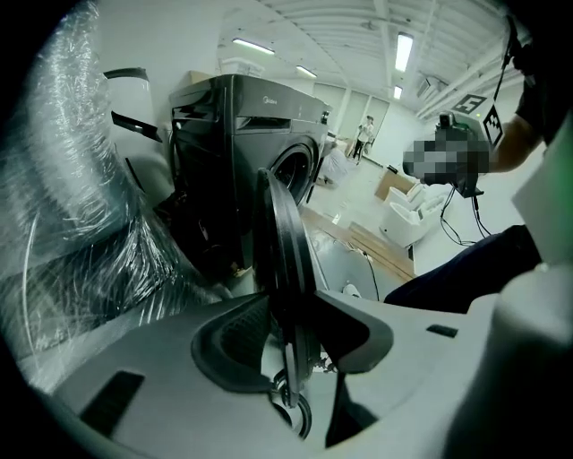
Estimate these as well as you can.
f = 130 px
Do you think the point at x=262, y=160 or the point at x=299, y=149 is closer to the camera?
point at x=262, y=160
Work out how far the point at x=364, y=220 is from the camera's viewpoint. [m] Number only.
1.88
I'd like the distance from the camera to the point at x=297, y=169. [m] Number only.
0.73
How much distance separates the camera from the point at x=335, y=157 (m)? Number only.
1.90
Determine the distance from the point at x=364, y=220 to the point at x=349, y=190. [m] Number only.
0.84
Give me the depth of the point at x=315, y=211. [m] Number only.
1.77
Using depth, how far is the point at x=262, y=160 from the point at x=315, y=211 (m)? Number only.
1.46
Estimate the camera's range to the point at x=349, y=190. [m] Number only.
2.45
